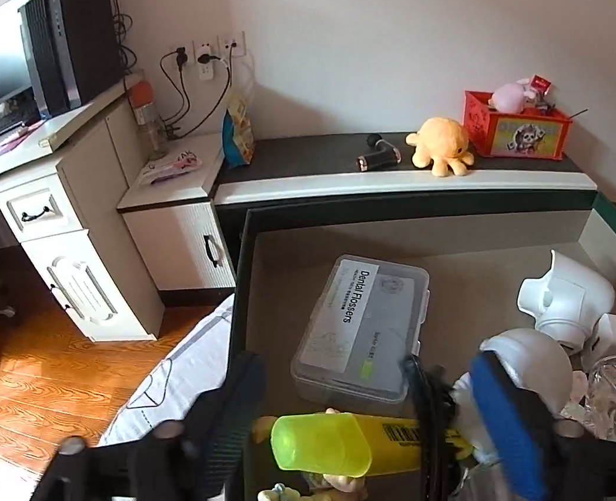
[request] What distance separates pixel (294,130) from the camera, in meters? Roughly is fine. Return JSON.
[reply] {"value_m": 1.21}
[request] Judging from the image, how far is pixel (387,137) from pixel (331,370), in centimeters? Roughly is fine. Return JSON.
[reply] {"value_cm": 109}
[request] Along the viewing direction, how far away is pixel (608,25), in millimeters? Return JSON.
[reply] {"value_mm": 817}
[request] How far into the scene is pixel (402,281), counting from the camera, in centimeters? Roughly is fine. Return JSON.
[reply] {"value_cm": 21}
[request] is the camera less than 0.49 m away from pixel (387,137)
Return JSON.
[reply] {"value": false}
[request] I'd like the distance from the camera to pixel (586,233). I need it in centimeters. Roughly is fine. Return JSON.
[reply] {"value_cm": 24}
